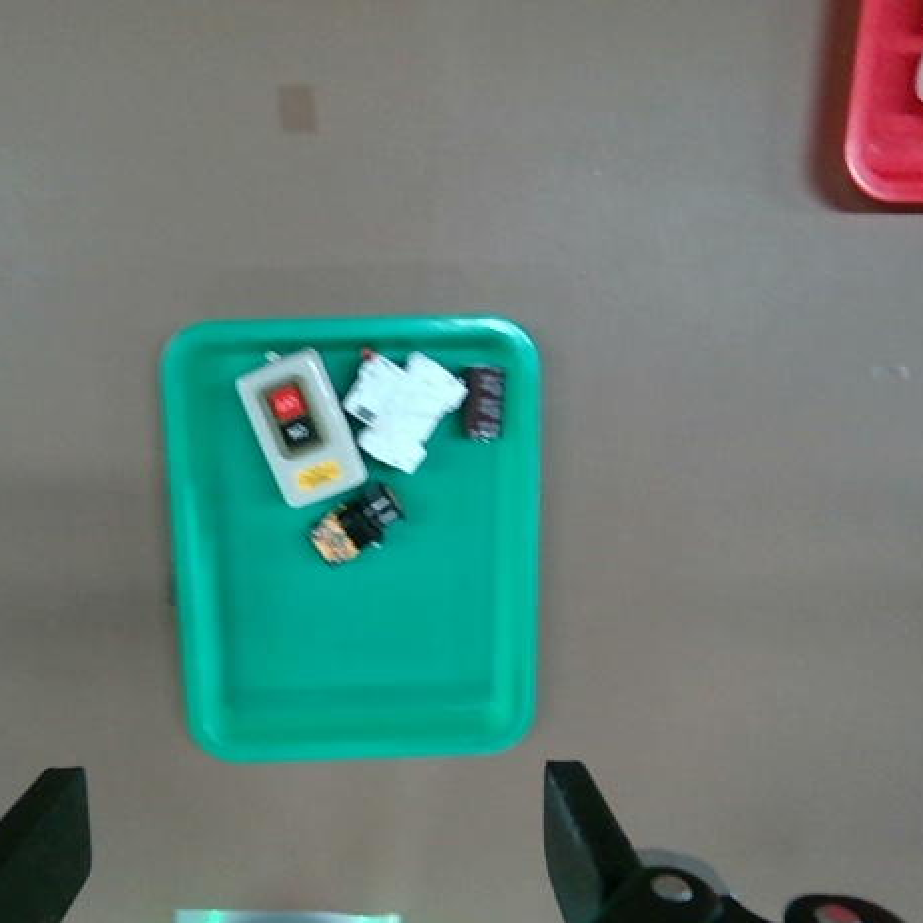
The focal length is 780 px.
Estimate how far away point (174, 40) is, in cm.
51.7
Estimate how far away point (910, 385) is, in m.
0.578
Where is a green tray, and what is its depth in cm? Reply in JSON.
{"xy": [395, 652], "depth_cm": 60.8}
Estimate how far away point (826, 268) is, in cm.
55.9
